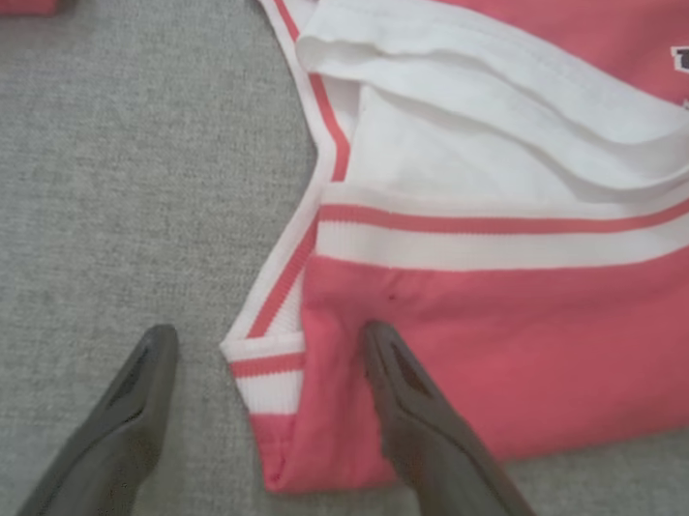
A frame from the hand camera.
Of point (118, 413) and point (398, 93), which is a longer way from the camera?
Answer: Point (398, 93)
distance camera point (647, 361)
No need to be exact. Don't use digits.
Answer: One hundred twenty-one millimetres
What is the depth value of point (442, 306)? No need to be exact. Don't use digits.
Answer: One hundred thirteen millimetres
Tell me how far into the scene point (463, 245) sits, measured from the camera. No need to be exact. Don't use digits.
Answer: One hundred nineteen millimetres
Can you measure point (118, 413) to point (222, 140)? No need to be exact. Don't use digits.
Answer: Seventy-seven millimetres
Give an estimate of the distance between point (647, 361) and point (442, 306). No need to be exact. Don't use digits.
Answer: Fifty-one millimetres
